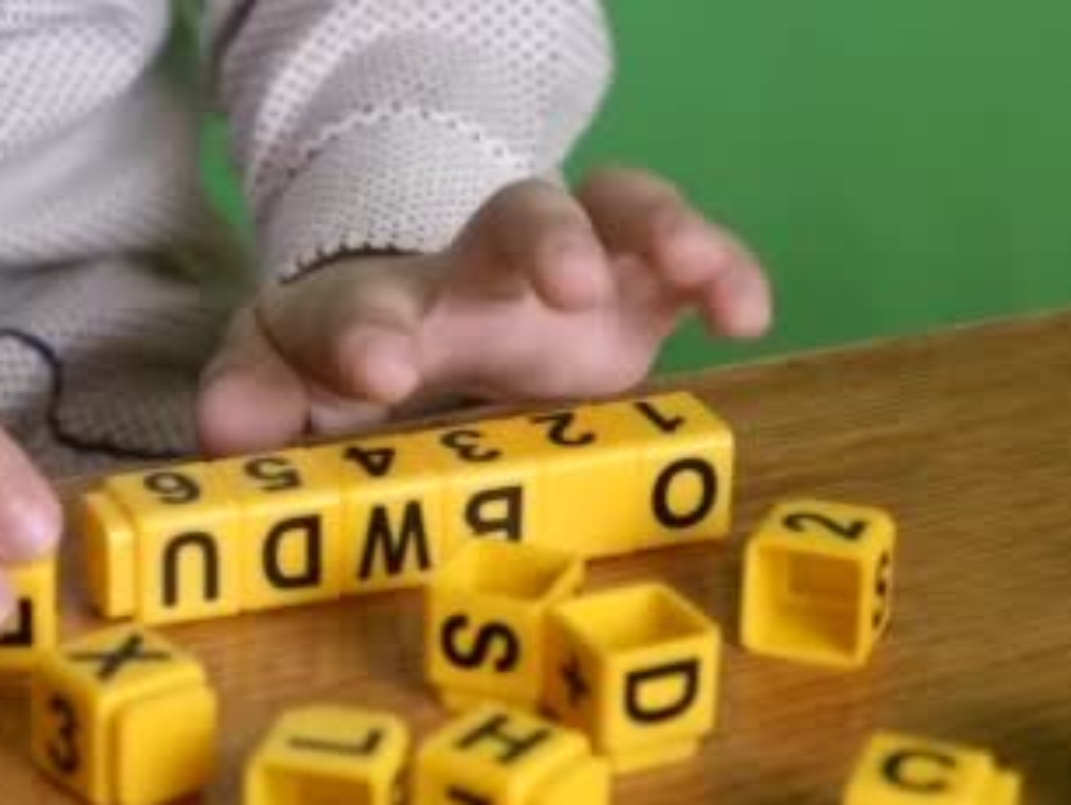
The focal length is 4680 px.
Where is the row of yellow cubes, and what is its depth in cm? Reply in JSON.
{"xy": [404, 505], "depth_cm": 74.4}
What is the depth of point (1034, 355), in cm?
83.3
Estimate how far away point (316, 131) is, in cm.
97.9
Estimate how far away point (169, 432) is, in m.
0.970
